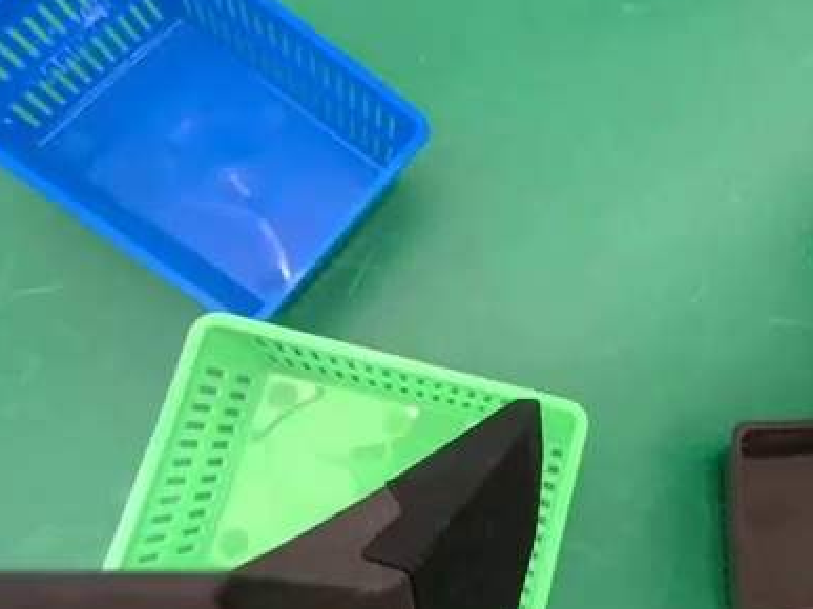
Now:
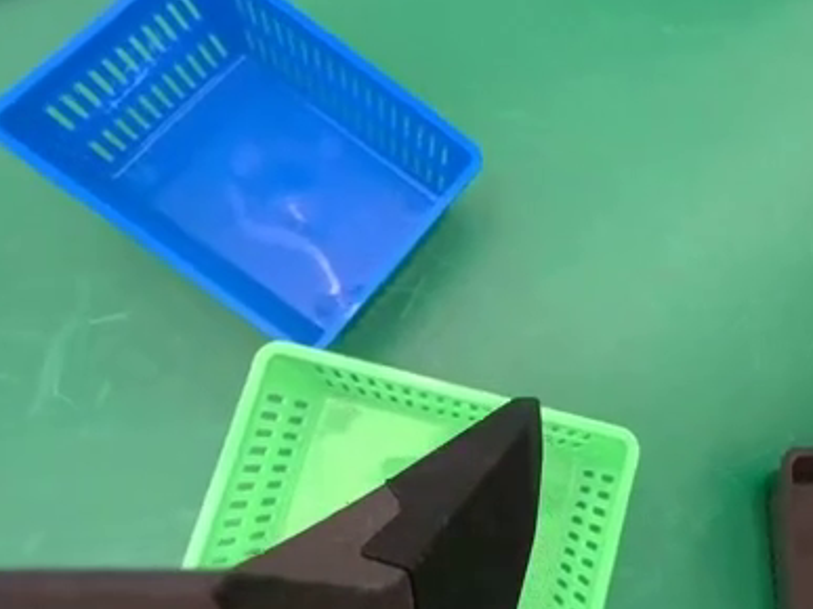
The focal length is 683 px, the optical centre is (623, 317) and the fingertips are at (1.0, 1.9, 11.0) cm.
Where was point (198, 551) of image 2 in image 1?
[130, 528]
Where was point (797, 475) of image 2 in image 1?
[747, 449]
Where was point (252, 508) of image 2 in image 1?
[190, 485]
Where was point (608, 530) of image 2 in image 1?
[556, 504]
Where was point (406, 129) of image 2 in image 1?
[352, 98]
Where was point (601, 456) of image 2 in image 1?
[551, 431]
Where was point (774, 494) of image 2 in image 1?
[726, 469]
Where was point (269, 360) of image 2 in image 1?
[207, 332]
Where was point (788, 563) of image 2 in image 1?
[739, 538]
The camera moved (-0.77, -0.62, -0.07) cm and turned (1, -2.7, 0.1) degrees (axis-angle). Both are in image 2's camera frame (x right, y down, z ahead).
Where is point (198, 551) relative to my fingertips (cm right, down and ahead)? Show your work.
Match in image 1: (130, 528)
Lens distortion: small
Corrected for the turn = (130, 528) rotated by (-1, 2.7, -0.1) degrees = (175, 535)
Disparity in x = 175 - 198 = -23 px
Pixels from centre = 175 - 623 = -448 px
Depth = (focal length * move right - pixels from centre * move ahead) / disparity = (683 * (-0.77) - (-448) * (-0.07)) / (-23) = (-525.91 - 31.36) / (-23) = -557.27 / (-23) = 24.2 cm
Right of the camera: about -15.3 cm
Down from the camera: about 8.4 cm
Offset = (right, down, depth) - fingertips = (-15.3, 8.4, 24.2) - (1.0, 1.9, 11.0) = (-16.3, 6.5, 13.2) cm
Between the fingers? no
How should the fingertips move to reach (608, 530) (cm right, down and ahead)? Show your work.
Match in image 1: (556, 504)
Lens distortion: small
Corrected for the turn = (556, 504) rotated by (-1, 2.7, -0.1) degrees = (588, 516)
Disparity in x = 588 - 608 = -20 px
Pixels from centre = 588 - 623 = -35 px
Depth = (focal length * move right - pixels from centre * move ahead) / disparity = (683 * (-0.77) - (-35) * (-0.07)) / (-20) = (-525.91 - 2.45) / (-20) = -528.36 / (-20) = 26.4 cm
Right of the camera = (x - centre x) * depth / focal length = (608 - 623) * 26.4 / 683 = -0.6 cm
Down from the camera = (y - centre y) * depth / focal length = (530 - 317) * 26.4 / 683 = 8.2 cm
Offset = (right, down, depth) - fingertips = (-0.6, 8.2, 26.4) - (1.0, 1.9, 11.0) = (-1.6, 6.3, 15.4) cm
Between the fingers? no
